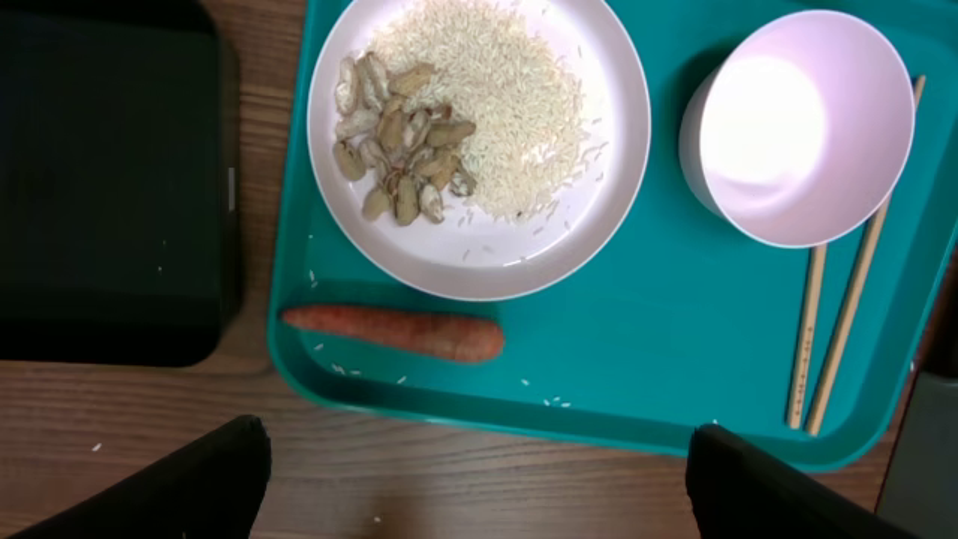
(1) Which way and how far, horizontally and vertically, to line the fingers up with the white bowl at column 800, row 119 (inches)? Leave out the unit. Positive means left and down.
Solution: -7.6, -1.1
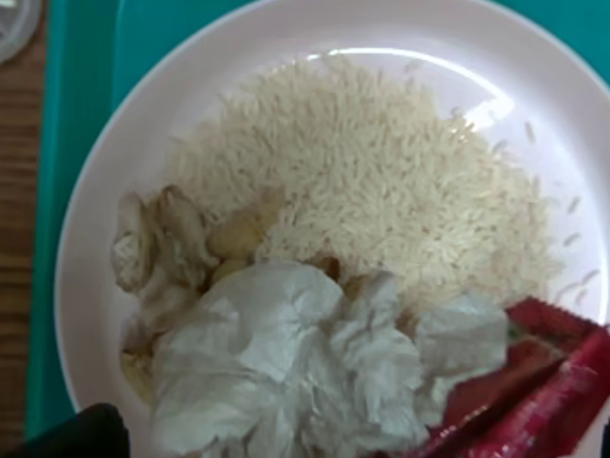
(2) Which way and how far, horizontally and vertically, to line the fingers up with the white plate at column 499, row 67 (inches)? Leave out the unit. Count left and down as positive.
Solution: -1.6, -1.7
